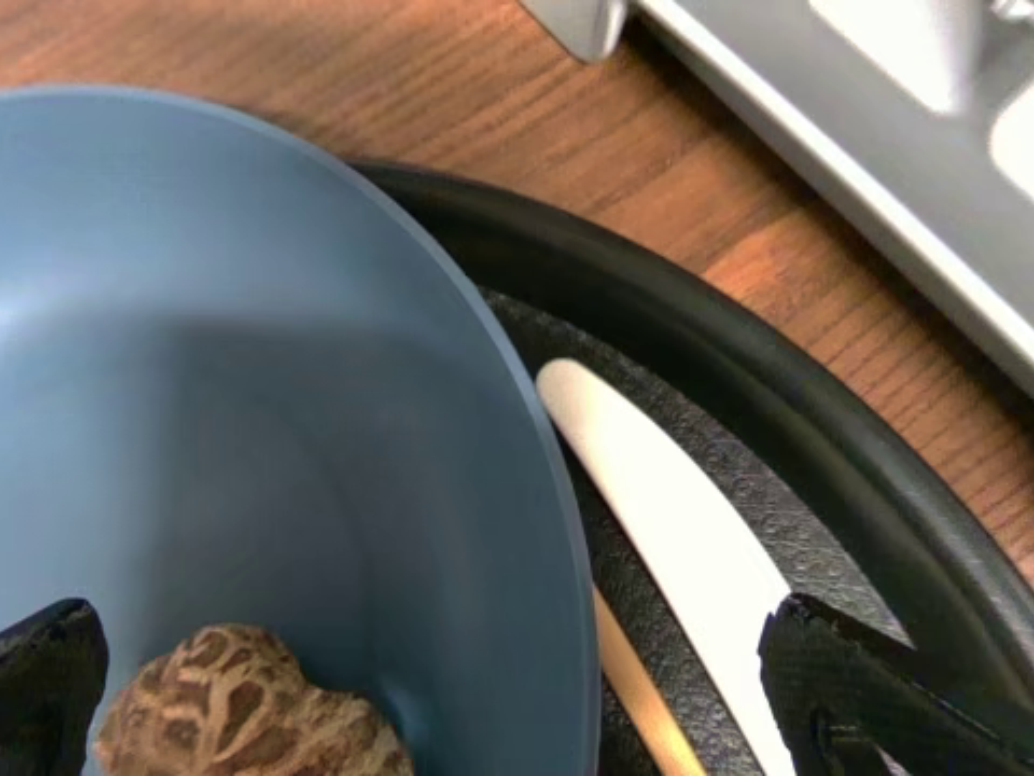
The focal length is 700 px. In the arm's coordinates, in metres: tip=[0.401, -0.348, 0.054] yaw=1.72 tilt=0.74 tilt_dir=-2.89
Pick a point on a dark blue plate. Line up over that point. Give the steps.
Dark blue plate: pixel (67, 389)
Spot straight below the gripper: (450, 621)
Gap right in the image ≈ -0.093 m
Gap up in the image ≈ 0.050 m
Image right, in the arm's axes = (cos(yaw), sin(yaw)) = (cos(1.72), sin(1.72)) = (-0.149, 0.989)
Image up, in the arm's axes = (-sin(yaw), cos(yaw)) = (-0.989, -0.149)
Move = gap right * image right + gap up * image up = -0.093 * (-0.149, 0.989) + 0.050 * (-0.989, -0.149) = (-0.036, -0.099) m
Goal = tip + move = (0.401, -0.348) + (-0.036, -0.099) = (0.365, -0.447) m
Length of the move = sqrt((-0.036)^2 + (-0.099)^2) = 0.105 m
Lined up already (within 0.02 m)? 0.105 >= 0.02, so no
